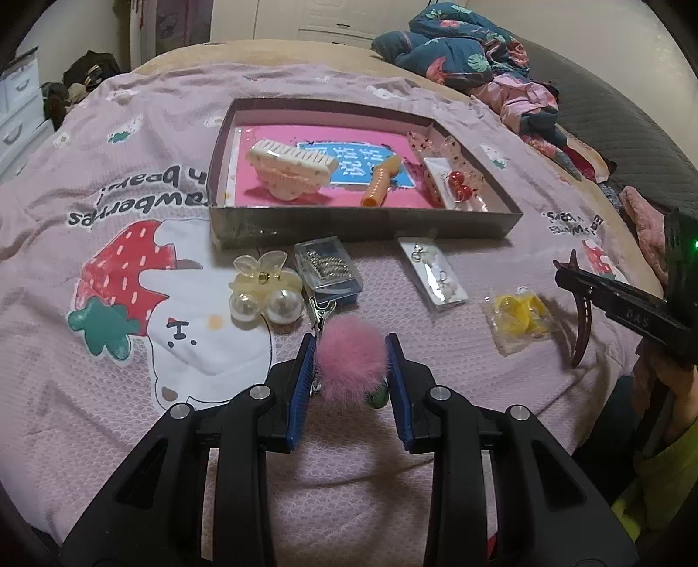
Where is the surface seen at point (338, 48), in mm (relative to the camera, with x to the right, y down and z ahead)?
(-53, -1182, 1008)

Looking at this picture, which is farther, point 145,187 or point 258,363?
point 145,187

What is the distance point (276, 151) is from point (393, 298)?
14.7 cm

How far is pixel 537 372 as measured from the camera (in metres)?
0.169

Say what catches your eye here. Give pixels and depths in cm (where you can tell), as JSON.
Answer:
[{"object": "pink pompom clip", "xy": [351, 362], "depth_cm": 9.2}, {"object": "small metal alligator clip", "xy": [320, 312]}, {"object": "pink waffle-weave blanket", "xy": [130, 182], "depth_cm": 18.3}, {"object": "orange ridged clip", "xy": [382, 181], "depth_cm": 23.9}, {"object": "shallow dark cardboard box", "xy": [362, 225], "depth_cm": 19.4}, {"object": "pale yellow translucent clip", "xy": [263, 285], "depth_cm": 14.7}]

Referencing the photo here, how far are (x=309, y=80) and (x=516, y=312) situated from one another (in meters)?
0.528

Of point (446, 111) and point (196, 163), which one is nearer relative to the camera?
point (196, 163)

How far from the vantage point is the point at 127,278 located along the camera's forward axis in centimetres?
14.0

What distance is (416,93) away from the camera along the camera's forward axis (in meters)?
0.538

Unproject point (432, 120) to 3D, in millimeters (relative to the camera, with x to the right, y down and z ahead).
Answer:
(134, -251, 361)

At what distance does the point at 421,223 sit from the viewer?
209 mm

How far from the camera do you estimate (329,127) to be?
1.066 feet

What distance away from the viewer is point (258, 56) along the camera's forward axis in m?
0.624

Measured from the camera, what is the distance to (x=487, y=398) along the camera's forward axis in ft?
0.496

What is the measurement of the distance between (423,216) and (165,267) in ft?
0.648

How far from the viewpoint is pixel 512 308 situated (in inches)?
7.60

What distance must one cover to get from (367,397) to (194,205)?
20.2 cm

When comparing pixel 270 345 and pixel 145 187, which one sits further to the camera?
pixel 145 187
